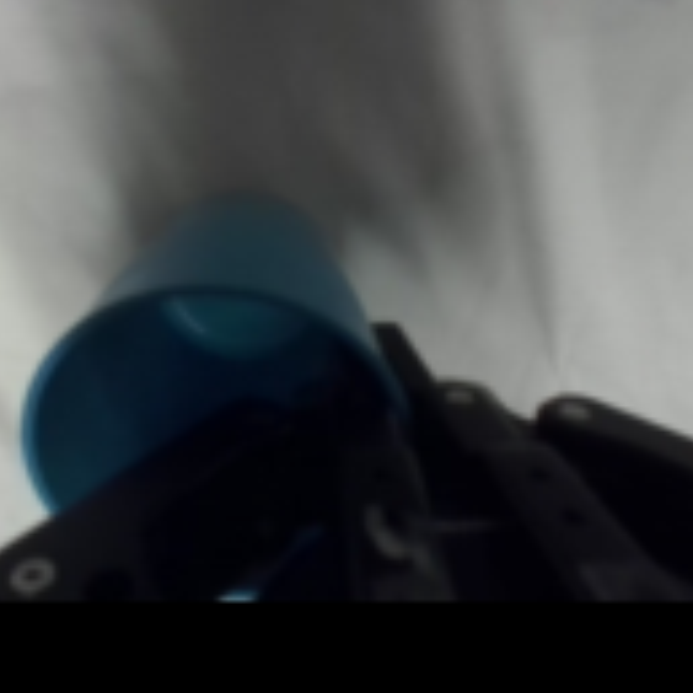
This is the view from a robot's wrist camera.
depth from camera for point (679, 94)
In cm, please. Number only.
20.1
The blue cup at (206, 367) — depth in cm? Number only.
19.2
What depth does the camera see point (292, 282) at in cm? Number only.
12.5
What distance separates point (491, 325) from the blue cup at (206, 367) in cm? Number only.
9.8
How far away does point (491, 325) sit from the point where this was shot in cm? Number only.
22.9
